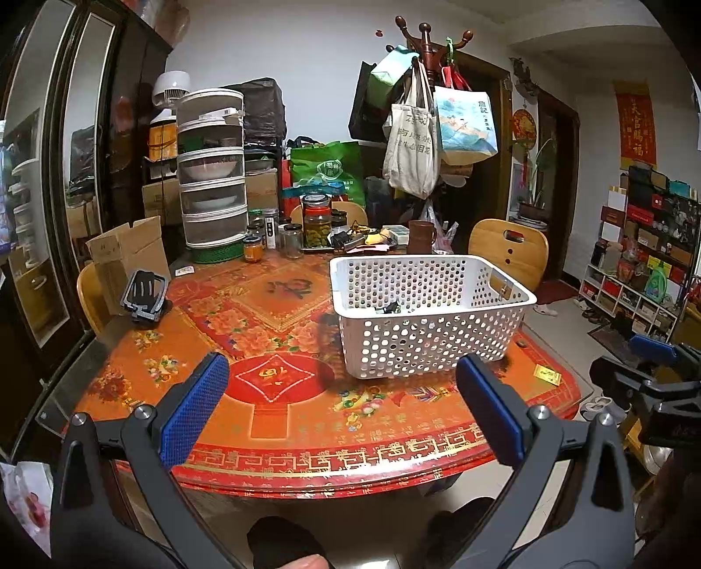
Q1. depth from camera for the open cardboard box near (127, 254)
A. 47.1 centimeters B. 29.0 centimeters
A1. A

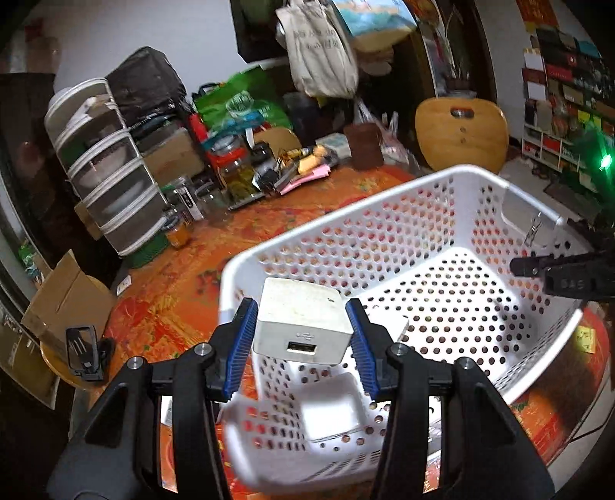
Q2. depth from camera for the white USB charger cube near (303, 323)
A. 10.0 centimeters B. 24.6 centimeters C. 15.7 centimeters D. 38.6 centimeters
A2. A

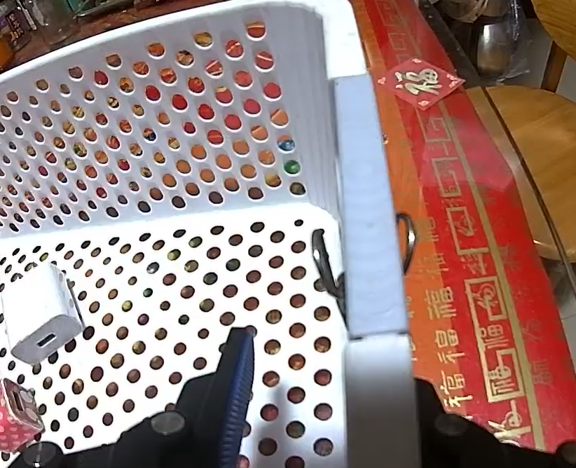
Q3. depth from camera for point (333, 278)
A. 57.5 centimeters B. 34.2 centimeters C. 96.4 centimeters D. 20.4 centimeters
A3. D

